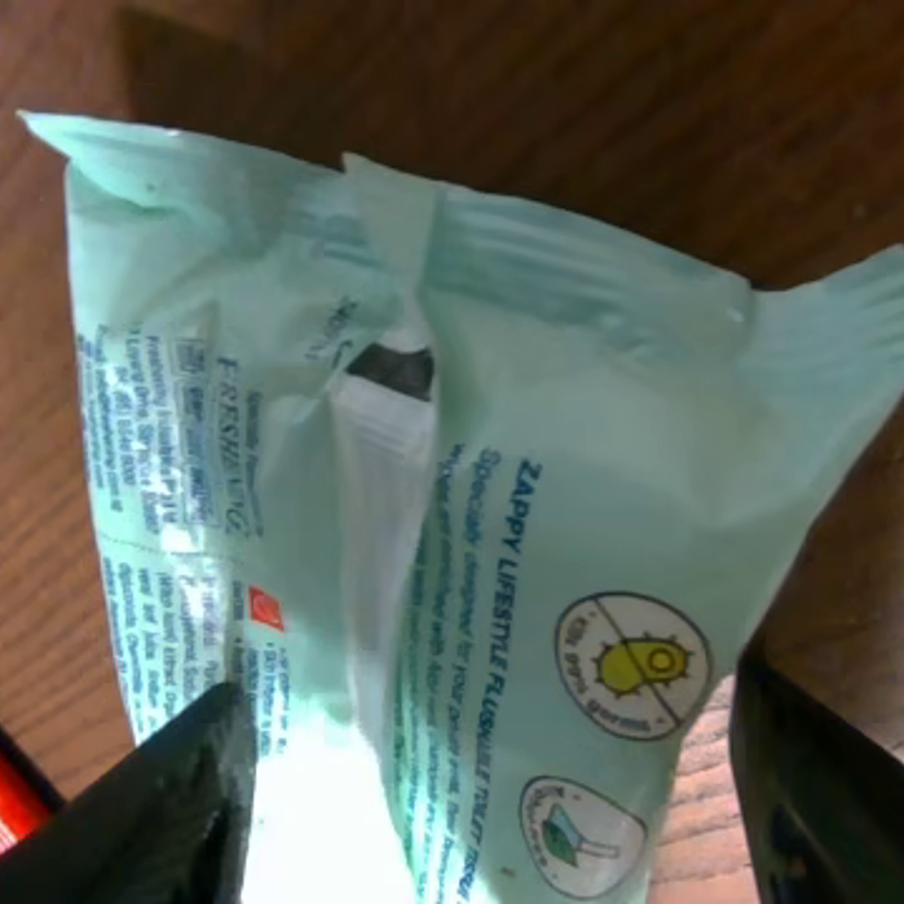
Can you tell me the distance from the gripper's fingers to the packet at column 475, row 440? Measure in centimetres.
4.3cm in a straight line.
